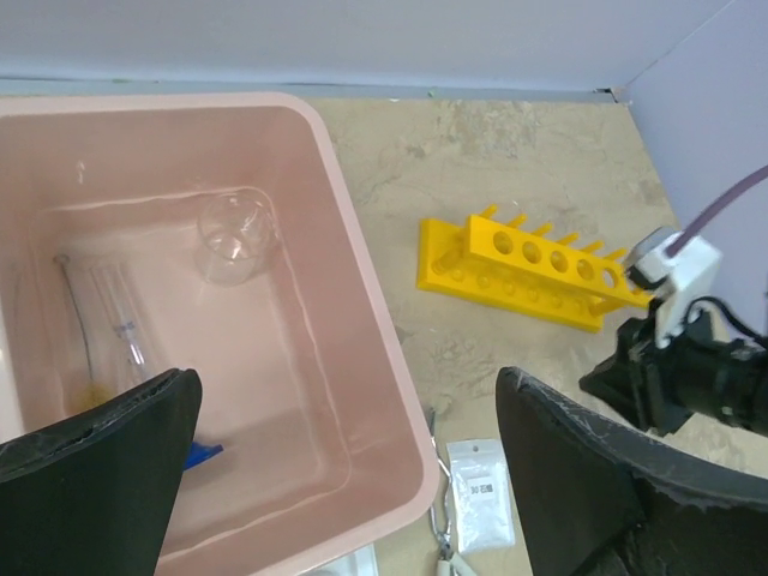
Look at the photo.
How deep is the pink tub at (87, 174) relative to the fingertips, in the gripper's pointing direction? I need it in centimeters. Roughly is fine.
21 centimeters in the pointing direction.
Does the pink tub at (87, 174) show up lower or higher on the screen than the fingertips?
The pink tub at (87, 174) is higher in the photo.
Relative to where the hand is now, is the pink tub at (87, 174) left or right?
For the pink tub at (87, 174), it's left.
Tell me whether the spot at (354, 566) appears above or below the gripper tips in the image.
In the image, the spot at (354, 566) is below the gripper tips.
